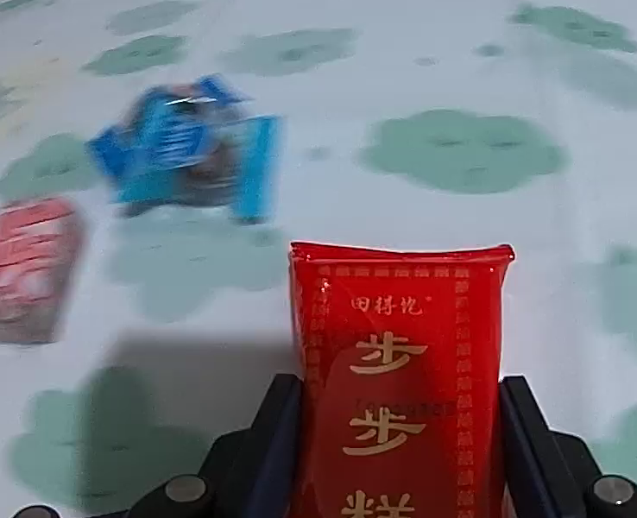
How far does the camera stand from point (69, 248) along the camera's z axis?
6.74 inches

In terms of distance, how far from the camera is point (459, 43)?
226 mm

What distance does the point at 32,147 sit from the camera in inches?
9.09

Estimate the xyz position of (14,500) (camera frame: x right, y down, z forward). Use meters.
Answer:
(-0.092, 0.070, 0.126)

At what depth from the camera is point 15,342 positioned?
6.28 inches

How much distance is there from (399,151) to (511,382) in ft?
0.340

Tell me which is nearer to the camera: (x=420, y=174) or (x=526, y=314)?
(x=526, y=314)

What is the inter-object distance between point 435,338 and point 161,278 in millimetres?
94

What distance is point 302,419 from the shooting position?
4.23 inches

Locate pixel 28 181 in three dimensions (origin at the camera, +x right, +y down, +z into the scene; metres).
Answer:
(-0.133, -0.033, 0.214)

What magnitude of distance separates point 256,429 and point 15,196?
7.11 inches

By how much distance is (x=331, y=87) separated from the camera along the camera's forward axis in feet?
0.709

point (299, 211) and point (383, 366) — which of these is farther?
point (299, 211)

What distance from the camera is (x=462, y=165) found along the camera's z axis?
0.578ft

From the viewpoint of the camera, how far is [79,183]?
0.671 feet

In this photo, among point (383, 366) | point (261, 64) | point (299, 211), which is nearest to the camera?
point (383, 366)

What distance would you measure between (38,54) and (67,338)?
241 millimetres

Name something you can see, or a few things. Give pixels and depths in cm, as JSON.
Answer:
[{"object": "red snack packet", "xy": [399, 427], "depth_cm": 10.3}]
